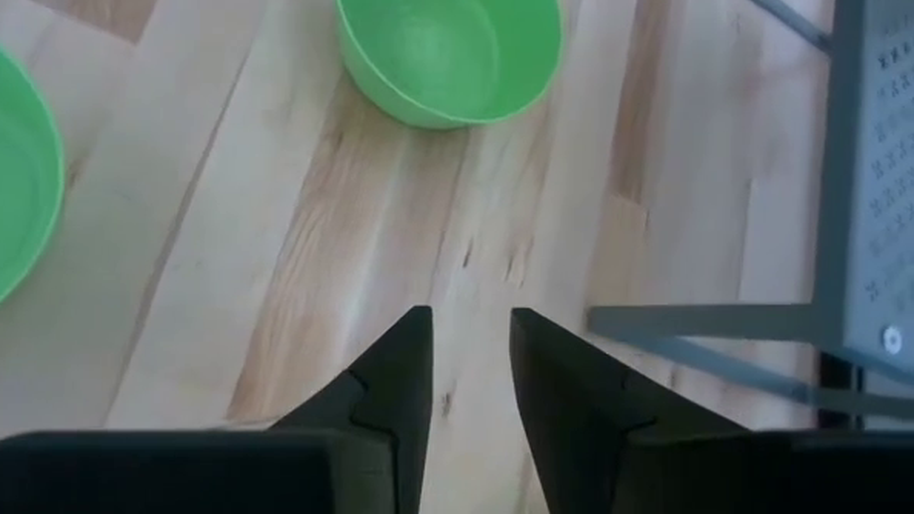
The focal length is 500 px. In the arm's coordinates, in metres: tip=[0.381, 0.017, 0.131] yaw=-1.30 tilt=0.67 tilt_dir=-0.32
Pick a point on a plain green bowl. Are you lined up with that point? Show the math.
Plain green bowl: at (450, 22)
Where the gripper would land if lowered straight down: (329, 330)
Gap right in the image ≈ 0.058 m
Gap up in the image ≈ 0.170 m
Image right, in the arm's axes = (cos(yaw), sin(yaw)) = (cos(-1.30), sin(-1.30)) = (0.267, -0.964)
Image up, in the arm's axes = (-sin(yaw), cos(yaw)) = (0.964, 0.267)
Move = gap right * image right + gap up * image up = 0.058 * (0.267, -0.964) + 0.170 * (0.964, 0.267) = (0.179, -0.011) m
Goal = tip + move = (0.381, 0.017) + (0.179, -0.011) = (0.560, 0.006) m
Length of the move = sqrt(0.179^2 + (-0.011)^2) = 0.179 m
Lined up (within 0.02 m)? 0.179 >= 0.02, so no
